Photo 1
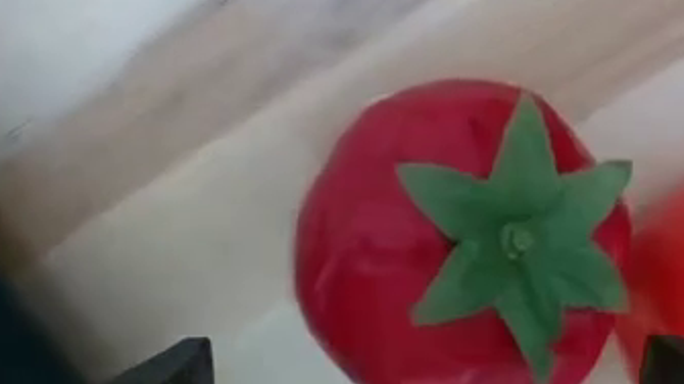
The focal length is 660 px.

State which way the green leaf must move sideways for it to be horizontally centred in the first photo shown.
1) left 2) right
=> 1) left
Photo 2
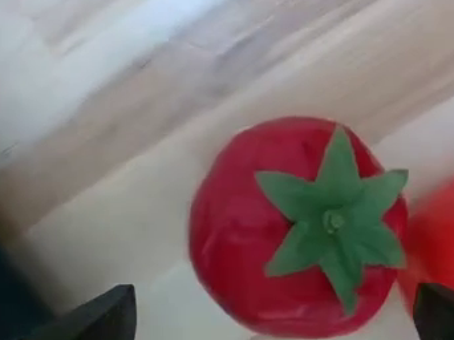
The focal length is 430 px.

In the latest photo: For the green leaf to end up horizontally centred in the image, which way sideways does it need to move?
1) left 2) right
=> 1) left
